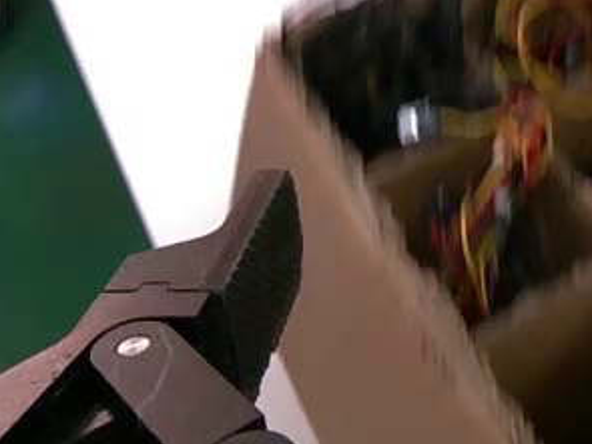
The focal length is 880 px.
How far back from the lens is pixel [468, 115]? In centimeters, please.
Roughly 38.7 cm.
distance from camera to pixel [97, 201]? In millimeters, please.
Roughly 1605 mm.
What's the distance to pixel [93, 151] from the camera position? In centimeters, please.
Roughly 167.8 cm.
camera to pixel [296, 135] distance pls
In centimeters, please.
Roughly 40.4 cm.
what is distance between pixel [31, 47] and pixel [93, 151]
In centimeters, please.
Roughly 34.5 cm.
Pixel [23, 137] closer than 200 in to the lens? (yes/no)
Yes.
